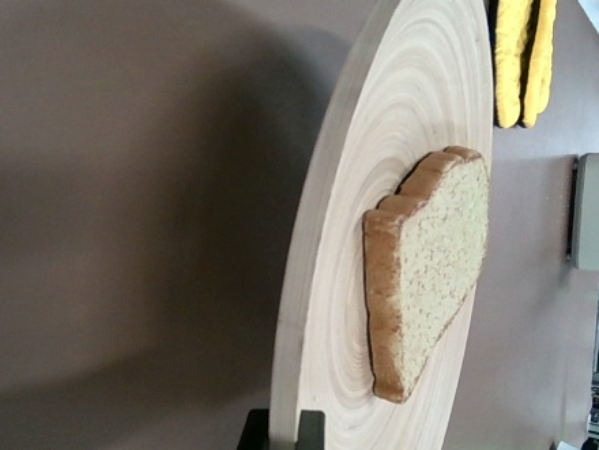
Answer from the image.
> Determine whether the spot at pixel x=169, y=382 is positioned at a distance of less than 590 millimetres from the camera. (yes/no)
yes
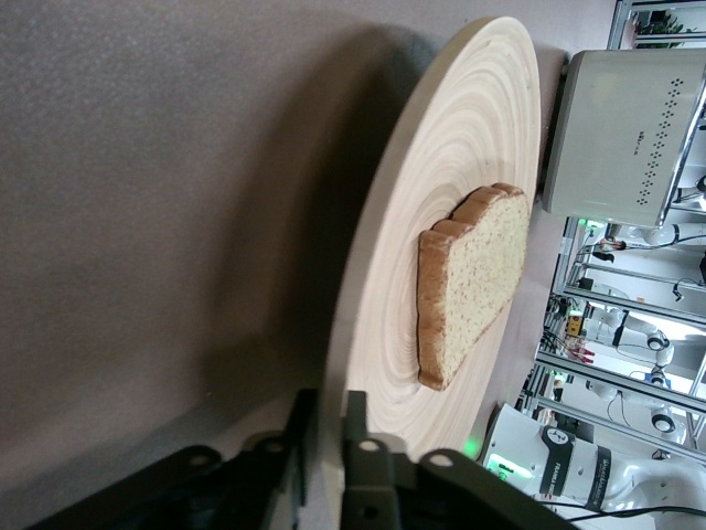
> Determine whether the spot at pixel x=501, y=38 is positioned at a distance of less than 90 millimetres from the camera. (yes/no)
no
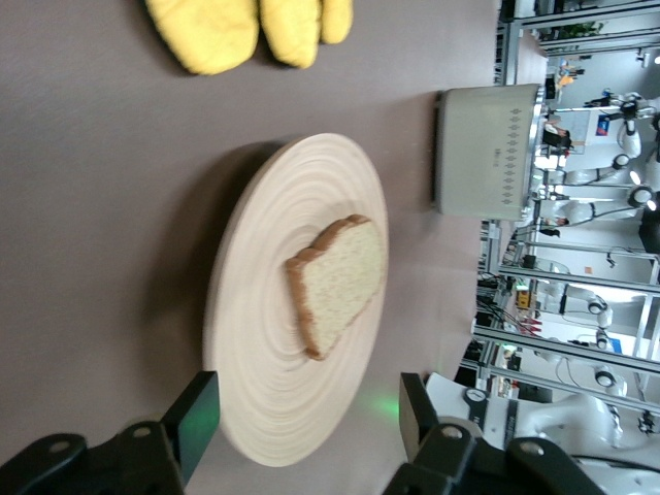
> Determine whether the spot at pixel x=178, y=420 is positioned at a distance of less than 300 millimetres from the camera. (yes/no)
yes
